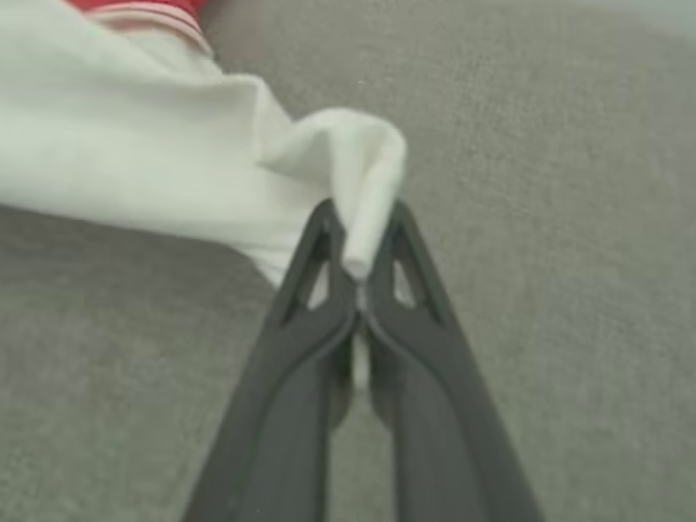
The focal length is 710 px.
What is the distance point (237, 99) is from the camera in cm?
14.5

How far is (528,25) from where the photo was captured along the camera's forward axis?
0.276 m

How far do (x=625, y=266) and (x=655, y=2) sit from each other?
0.335 metres

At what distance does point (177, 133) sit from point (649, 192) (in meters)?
0.161

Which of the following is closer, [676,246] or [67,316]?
[67,316]

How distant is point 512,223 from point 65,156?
129 millimetres

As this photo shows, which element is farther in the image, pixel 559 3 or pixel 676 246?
pixel 559 3

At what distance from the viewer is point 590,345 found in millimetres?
194

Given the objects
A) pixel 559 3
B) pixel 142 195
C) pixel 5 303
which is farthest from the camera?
pixel 559 3

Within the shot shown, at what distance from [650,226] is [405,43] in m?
0.107

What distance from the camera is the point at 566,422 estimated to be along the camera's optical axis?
0.594ft

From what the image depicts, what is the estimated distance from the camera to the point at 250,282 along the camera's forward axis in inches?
7.31

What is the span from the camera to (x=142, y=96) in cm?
14.8

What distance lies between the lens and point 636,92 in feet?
0.862

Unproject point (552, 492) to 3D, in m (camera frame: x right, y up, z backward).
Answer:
(0.048, -0.054, -0.171)

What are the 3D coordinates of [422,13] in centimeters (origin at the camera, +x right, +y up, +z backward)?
(2.9, 9.7, -26.5)

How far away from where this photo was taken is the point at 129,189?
148 millimetres

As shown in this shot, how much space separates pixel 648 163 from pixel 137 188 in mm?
177

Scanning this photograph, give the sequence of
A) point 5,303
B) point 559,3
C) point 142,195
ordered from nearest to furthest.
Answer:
1. point 142,195
2. point 5,303
3. point 559,3

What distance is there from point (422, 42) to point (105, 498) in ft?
0.604

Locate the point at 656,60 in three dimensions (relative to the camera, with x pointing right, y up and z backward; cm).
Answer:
(12.9, 8.3, -28.1)

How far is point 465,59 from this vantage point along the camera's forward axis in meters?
0.253
